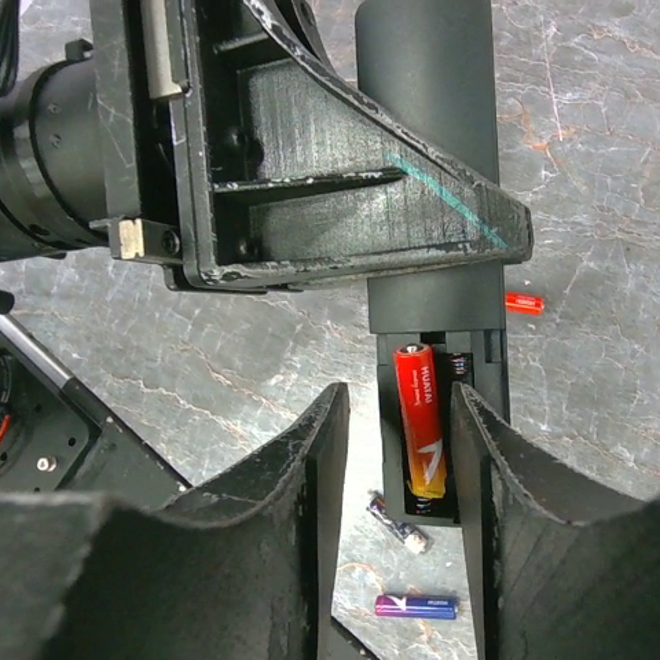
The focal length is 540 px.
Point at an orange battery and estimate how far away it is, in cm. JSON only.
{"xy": [520, 303], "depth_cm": 30.1}
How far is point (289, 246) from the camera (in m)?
0.15
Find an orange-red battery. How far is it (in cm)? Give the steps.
Location: (415, 370)
Endpoints: (412, 344), (429, 498)
Apparent size = √((429 - 412)² + (498 - 344)²) = 155 px
True size ≈ 4.3 cm
Distance = focal length · true size / apparent size = 540 · 4.3 / 155 = 15.0 cm
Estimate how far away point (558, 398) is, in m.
0.29
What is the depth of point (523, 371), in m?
0.30
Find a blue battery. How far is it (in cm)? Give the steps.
Location: (388, 605)
Endpoints: (375, 605), (456, 608)
Apparent size = √((456 - 375)² + (608 - 605)²) = 81 px
True size ≈ 4.3 cm
Distance = focal length · true size / apparent size = 540 · 4.3 / 81 = 28.7 cm
